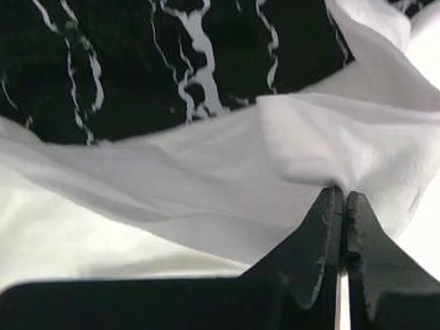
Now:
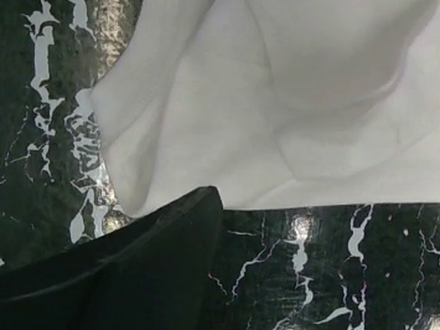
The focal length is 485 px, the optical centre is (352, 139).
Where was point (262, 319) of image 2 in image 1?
out of view
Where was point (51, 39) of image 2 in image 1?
out of view
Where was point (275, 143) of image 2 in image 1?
out of view
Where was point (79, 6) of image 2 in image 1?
out of view
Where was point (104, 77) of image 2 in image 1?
out of view
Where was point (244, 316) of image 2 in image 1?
out of view
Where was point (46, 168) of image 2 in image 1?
out of view
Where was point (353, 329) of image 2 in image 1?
out of view
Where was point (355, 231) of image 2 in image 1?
out of view
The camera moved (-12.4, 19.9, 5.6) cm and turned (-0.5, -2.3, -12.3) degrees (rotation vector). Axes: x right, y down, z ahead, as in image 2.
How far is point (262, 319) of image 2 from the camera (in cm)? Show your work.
Same point in image 1: out of view, so can't triangulate
Depth ≈ 28.2 cm
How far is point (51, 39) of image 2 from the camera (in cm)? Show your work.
Same point in image 1: out of view, so can't triangulate
Depth ≈ 21.0 cm
